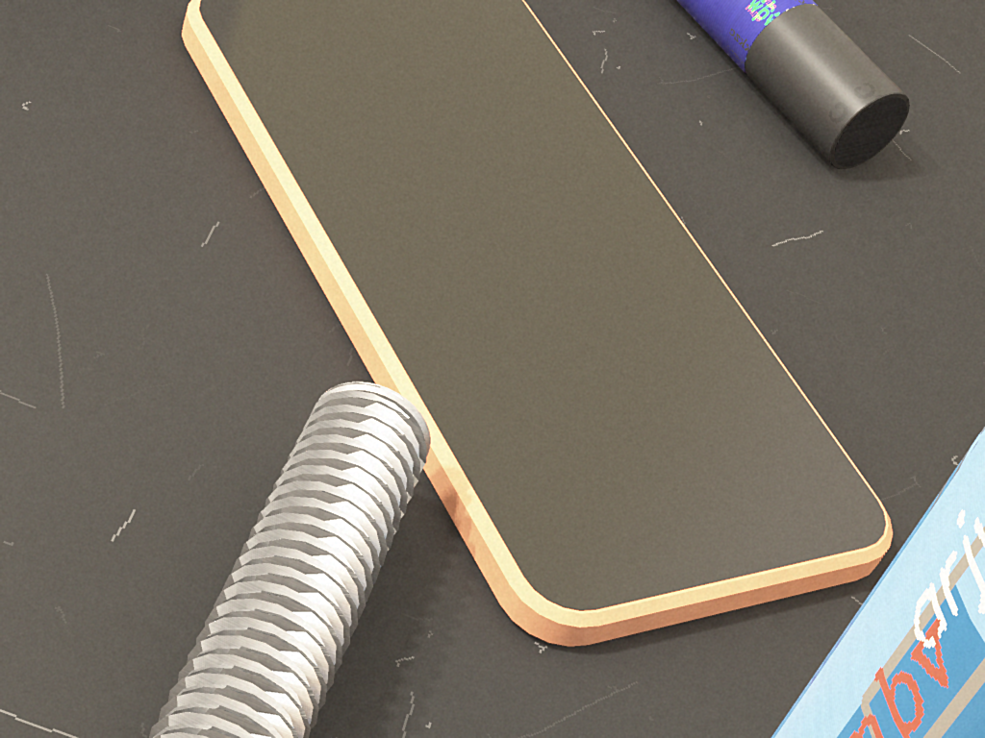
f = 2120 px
| far object the phone @ (537, 314) vs the spot at (579, 66) | the spot at (579, 66) |
| the spot at (222, 566) z-depth | 0.33 m |
| dist the phone @ (537, 314) to the spot at (138, 46) | 0.10 m |
| the spot at (681, 525) camera depth | 0.35 m |
| camera depth of the spot at (754, 524) | 0.36 m |
| the spot at (138, 46) distance to camera | 0.41 m |
| depth to the spot at (925, 501) | 0.39 m |
